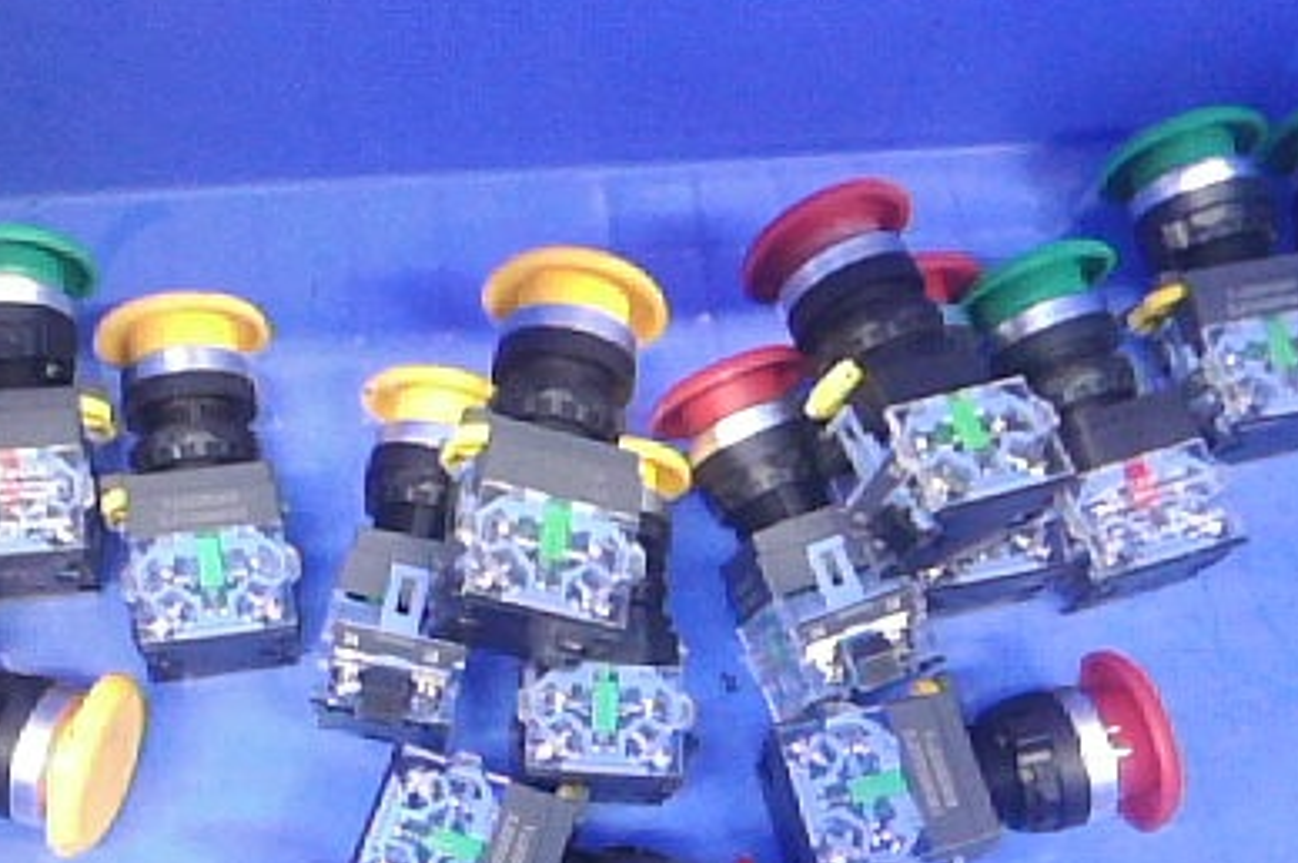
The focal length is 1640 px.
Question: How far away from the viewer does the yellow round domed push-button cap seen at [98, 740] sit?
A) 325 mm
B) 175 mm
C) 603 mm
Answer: A

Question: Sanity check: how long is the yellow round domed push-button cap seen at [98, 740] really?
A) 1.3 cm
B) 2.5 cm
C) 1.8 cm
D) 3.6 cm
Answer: D

